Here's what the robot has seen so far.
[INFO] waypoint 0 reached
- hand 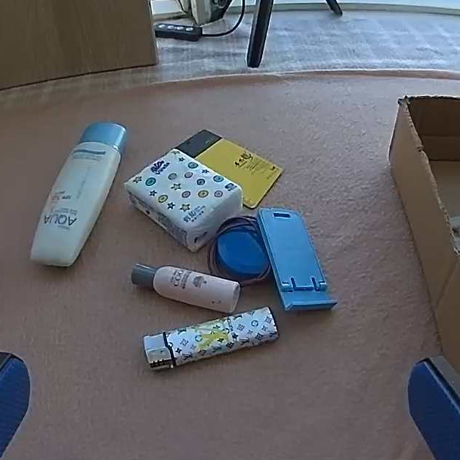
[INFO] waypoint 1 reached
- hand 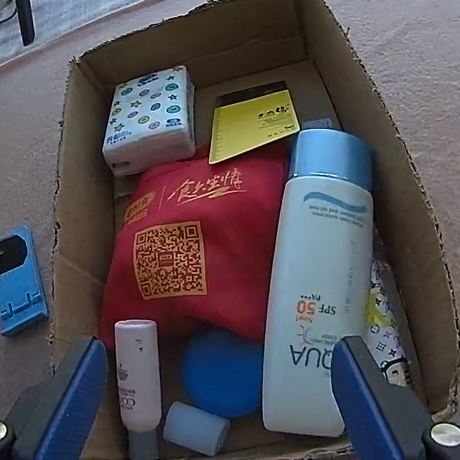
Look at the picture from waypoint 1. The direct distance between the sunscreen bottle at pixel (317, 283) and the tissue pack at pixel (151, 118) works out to 14.1 centimeters.
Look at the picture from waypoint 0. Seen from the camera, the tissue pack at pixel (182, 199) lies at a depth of 31.7 centimeters.
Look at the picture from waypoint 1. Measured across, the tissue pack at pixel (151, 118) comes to 5.6 centimeters.
